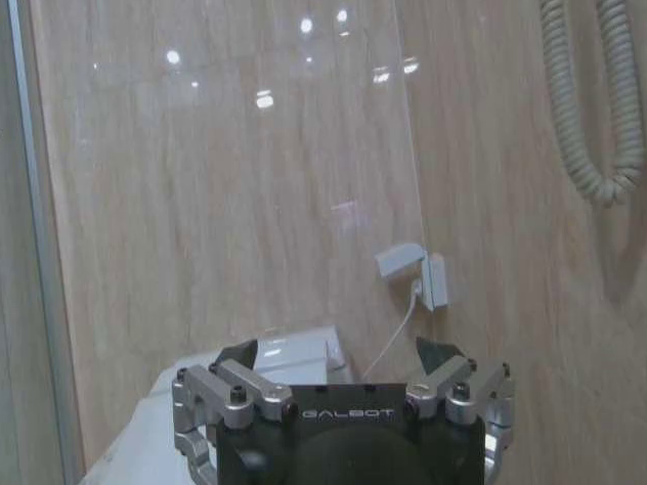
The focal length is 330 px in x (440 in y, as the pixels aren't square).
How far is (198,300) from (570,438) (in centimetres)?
87.1

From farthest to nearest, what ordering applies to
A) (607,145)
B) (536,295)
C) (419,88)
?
(419,88) > (536,295) > (607,145)

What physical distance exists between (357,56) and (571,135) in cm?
78.5

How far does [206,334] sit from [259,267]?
0.692 feet

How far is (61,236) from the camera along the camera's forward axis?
980 millimetres

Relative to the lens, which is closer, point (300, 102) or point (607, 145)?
point (607, 145)

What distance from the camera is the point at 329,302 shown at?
92.6 cm

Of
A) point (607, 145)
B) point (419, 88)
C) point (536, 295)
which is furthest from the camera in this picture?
point (419, 88)

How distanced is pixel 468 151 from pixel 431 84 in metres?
0.237

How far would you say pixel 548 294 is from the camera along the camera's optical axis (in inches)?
17.81

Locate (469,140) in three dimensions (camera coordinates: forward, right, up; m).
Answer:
(0.649, 0.287, 0.151)

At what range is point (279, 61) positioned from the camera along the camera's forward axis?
97.6 cm

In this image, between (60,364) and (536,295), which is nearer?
(536,295)

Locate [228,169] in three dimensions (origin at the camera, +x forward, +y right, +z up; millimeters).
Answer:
(968, -277, 161)

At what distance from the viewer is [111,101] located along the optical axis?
989 mm

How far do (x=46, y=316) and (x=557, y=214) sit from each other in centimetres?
121.3

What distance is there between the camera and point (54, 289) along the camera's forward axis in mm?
959

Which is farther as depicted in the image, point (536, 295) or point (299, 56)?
point (299, 56)

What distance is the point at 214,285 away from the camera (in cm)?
95.5

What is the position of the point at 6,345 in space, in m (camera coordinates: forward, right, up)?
(0.844, -0.814, -0.199)

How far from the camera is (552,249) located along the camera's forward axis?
43.4 cm

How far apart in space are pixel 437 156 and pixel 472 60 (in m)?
0.233

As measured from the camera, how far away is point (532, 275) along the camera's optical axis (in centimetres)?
48.6
